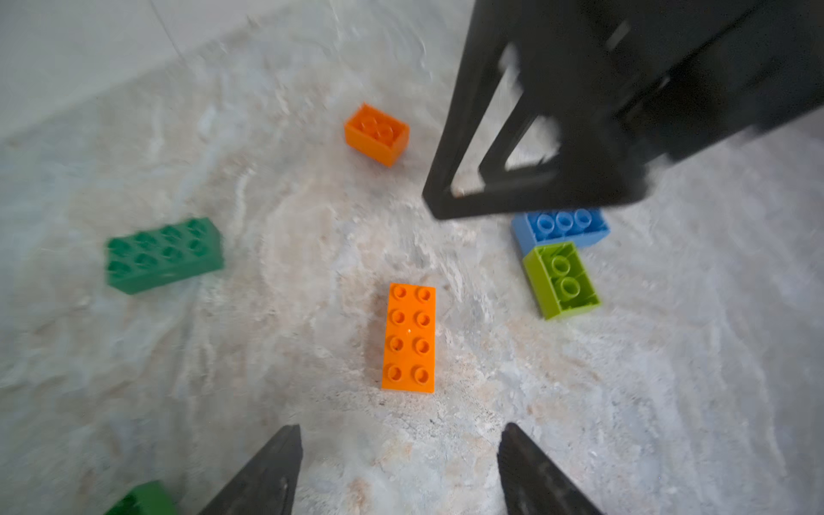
<question>If the gripper moved a little to the right in this view, would it get closer to the blue brick near (542,228)?
Options: no | yes</question>
<answer>yes</answer>
<question>Measuring each object's horizontal distance from the right edge of the image, which is closer, the studs-up dark green brick near (152,258) or the blue brick near (542,228)?
Options: the studs-up dark green brick | the blue brick</question>
<answer>the blue brick</answer>
